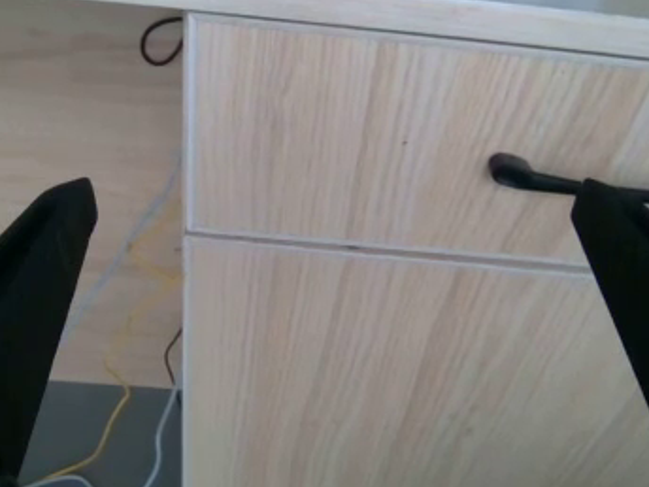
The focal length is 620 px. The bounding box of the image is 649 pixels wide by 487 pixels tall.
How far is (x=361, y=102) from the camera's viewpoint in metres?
0.31

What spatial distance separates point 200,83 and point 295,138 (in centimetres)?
5.6

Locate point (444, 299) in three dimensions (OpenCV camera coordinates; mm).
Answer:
(75, 37, 407)

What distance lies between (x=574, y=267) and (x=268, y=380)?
224 mm

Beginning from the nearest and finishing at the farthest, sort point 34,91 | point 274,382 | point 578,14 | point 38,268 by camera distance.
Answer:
point 38,268 < point 578,14 < point 274,382 < point 34,91

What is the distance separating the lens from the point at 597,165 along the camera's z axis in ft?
1.12

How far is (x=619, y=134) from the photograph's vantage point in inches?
12.93

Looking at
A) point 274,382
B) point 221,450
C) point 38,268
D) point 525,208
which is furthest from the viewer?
point 221,450

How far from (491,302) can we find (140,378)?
900 mm

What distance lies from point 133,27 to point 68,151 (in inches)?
8.45

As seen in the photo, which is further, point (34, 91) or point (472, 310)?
point (34, 91)

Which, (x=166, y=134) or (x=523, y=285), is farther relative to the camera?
(x=166, y=134)

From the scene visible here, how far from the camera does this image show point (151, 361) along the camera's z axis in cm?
112.2

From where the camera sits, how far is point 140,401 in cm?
111.4

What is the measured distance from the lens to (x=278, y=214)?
0.35m

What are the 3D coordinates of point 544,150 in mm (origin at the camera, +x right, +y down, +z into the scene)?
(115, -49, 332)

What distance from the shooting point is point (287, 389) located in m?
0.46

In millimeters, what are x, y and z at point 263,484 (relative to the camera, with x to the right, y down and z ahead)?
(-57, 213, 548)

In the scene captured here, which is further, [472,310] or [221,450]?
[221,450]

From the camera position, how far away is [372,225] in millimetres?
362

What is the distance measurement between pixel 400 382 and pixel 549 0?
282 millimetres

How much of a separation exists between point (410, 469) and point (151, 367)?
71.4 centimetres

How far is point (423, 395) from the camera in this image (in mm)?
474
